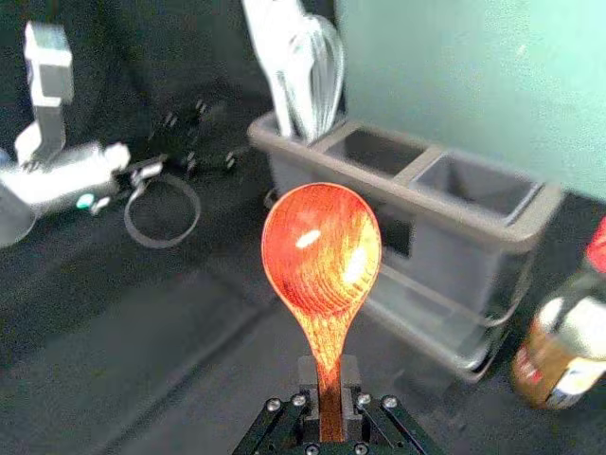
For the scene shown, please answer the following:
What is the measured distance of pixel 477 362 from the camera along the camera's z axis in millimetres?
292

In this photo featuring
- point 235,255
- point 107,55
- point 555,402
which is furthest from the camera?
point 107,55

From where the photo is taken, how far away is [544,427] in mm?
269

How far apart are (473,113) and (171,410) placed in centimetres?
78.1

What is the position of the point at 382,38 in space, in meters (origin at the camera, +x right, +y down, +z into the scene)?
(0.179, -0.427, 0.834)

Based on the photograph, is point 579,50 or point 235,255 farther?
point 579,50

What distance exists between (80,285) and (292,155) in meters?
0.321

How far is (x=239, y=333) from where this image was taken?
0.365 m

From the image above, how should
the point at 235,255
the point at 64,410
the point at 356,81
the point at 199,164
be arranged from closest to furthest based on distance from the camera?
the point at 64,410
the point at 199,164
the point at 235,255
the point at 356,81

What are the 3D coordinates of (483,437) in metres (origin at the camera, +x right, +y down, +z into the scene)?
(0.132, 0.153, 0.270)

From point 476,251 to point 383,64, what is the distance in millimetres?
762

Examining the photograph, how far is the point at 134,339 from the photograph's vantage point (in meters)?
0.375

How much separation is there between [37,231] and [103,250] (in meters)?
0.129

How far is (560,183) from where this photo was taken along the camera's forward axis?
749mm

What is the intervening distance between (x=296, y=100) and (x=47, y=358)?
13.87 inches

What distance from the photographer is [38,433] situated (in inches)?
12.54

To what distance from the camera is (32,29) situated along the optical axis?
0.908ft

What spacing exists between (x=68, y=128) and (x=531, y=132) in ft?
2.991

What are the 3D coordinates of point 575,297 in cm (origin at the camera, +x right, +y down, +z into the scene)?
(16.1, 4.1, 21.8)

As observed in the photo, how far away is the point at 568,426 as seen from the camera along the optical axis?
0.879 ft

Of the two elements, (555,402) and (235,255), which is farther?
(235,255)

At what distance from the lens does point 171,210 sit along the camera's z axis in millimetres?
525

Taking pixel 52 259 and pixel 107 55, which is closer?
pixel 52 259
